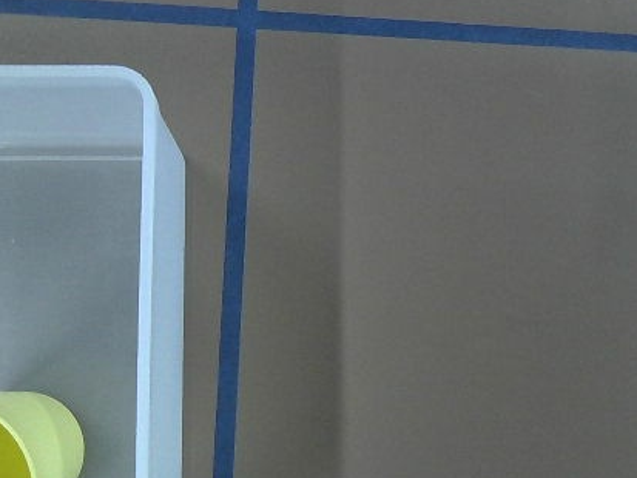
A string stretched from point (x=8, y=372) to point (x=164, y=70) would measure 168mm.
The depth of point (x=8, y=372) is 365mm.
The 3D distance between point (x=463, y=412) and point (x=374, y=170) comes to 131mm.
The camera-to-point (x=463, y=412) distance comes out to 359mm.
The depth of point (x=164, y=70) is 374mm.
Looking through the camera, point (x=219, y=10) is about 375mm away.
